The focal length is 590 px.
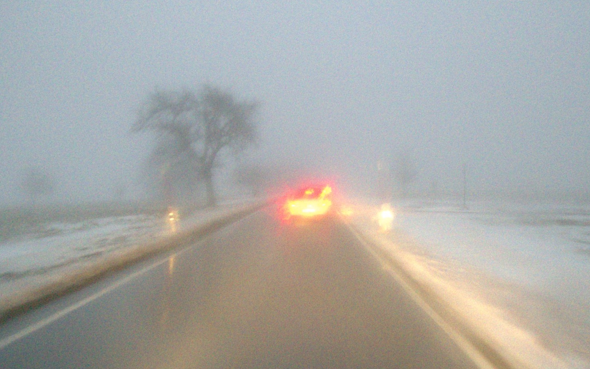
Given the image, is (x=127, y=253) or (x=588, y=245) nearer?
(x=127, y=253)

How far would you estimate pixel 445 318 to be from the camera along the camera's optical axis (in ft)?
22.7

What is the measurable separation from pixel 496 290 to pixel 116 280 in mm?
6078

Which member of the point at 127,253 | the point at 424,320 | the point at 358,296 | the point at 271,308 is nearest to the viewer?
the point at 424,320

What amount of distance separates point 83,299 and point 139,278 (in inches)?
71.4

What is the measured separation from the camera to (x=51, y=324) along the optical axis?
664cm

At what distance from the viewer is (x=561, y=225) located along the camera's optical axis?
21636 mm

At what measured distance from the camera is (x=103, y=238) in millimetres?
18467

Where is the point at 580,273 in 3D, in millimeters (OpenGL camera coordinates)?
(5299, -1570, -10680)

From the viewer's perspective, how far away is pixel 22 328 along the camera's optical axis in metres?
6.73

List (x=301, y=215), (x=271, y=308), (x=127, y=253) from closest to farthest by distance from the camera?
(x=271, y=308)
(x=127, y=253)
(x=301, y=215)

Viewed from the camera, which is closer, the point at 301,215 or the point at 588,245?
the point at 588,245

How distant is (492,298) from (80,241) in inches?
553

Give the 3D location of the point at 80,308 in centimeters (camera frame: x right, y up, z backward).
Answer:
(-268, -148, -745)

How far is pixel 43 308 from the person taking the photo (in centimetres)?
759

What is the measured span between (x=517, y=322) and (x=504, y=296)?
1473 millimetres

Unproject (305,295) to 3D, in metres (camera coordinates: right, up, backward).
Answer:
(0.14, -1.49, -8.29)

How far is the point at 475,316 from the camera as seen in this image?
729 centimetres

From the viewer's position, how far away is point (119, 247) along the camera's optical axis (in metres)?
14.8

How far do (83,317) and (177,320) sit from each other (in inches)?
429

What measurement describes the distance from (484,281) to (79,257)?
27.9 ft

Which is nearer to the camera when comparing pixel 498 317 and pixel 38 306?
pixel 498 317

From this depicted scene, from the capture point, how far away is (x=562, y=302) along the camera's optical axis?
7.89 meters
